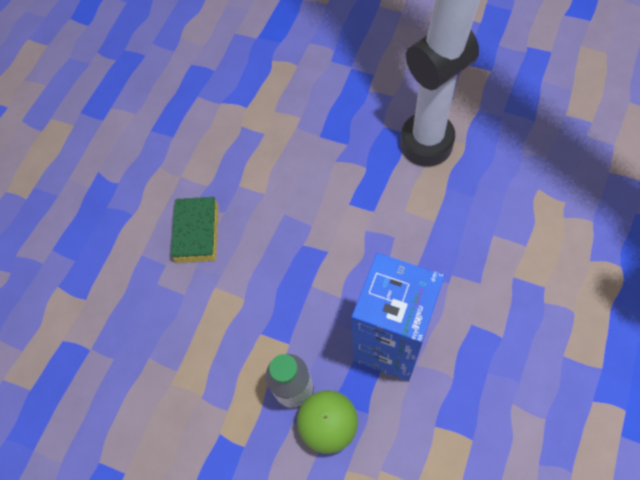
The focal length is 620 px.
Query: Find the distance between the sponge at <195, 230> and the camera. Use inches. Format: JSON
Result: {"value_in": 34.0}
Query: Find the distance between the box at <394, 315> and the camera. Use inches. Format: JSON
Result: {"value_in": 24.5}
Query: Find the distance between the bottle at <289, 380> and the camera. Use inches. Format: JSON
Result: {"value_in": 26.6}
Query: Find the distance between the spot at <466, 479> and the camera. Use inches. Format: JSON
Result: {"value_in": 28.9}
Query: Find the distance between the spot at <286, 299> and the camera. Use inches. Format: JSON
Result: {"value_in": 33.1}
